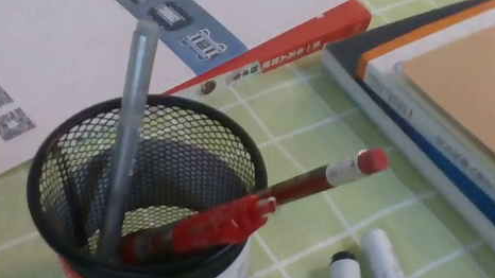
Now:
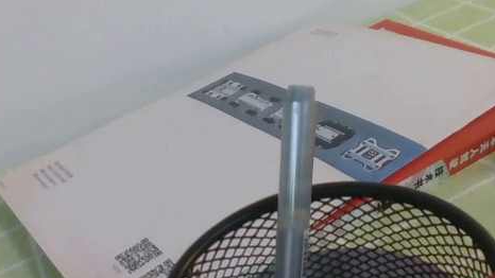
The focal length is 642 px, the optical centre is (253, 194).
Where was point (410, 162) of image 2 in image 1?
[233, 59]
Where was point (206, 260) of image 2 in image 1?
[67, 139]
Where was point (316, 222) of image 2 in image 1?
[151, 120]
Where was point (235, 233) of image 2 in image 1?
[90, 121]
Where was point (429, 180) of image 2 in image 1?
[245, 75]
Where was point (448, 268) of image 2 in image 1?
[234, 168]
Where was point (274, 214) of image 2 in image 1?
[123, 111]
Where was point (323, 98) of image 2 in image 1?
out of view
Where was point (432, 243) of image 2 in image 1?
[227, 150]
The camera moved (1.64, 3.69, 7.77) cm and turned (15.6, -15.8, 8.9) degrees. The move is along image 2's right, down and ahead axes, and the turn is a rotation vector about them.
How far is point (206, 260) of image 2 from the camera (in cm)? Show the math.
Match in image 1: (67, 139)
Lens distortion: small
Without the rotation = (67, 139) rotated by (-15.6, 15.8, -8.9) degrees = (255, 330)
Shift in y = 330 - 260 = 70 px
Pixels from centre = 330 - 194 = 136 px
Depth = (focal length * move down - pixels from centre * move ahead) / shift = (642 * 3.69 - 136 * 7.77) / 70 = (2368.98 - 1056.72) / 70 = 1312.26 / 70 = 18.7 cm
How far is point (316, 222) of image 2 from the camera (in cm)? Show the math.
Match in image 1: (151, 120)
Lens distortion: small
Without the rotation = (151, 120) rotated by (-15.6, 15.8, -8.9) degrees = (333, 299)
Shift in y = 299 - 222 = 77 px
Pixels from centre = 299 - 194 = 105 px
Depth = (focal length * move down - pixels from centre * move ahead) / shift = (642 * 3.69 - 105 * 7.77) / 77 = (2368.98 - 815.85) / 77 = 1553.13 / 77 = 20.2 cm
